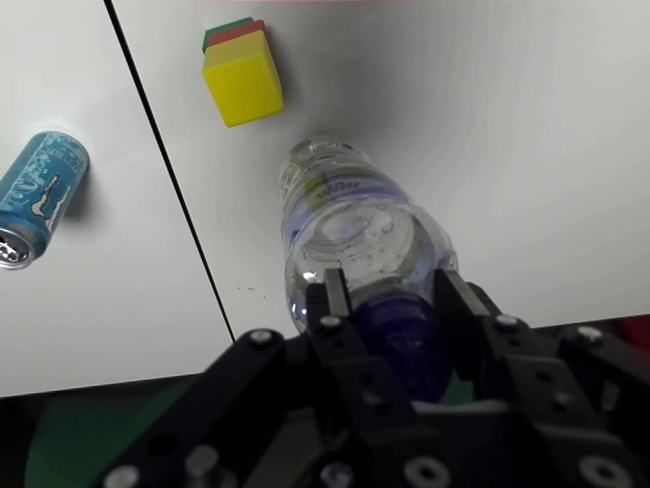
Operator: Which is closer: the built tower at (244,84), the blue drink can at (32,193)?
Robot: built tower
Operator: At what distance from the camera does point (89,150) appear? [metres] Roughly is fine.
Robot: 0.53
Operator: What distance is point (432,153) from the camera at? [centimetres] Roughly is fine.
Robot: 59
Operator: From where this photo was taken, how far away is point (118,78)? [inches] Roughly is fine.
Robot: 19
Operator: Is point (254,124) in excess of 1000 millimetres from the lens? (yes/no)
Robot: no
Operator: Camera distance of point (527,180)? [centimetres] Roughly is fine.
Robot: 64
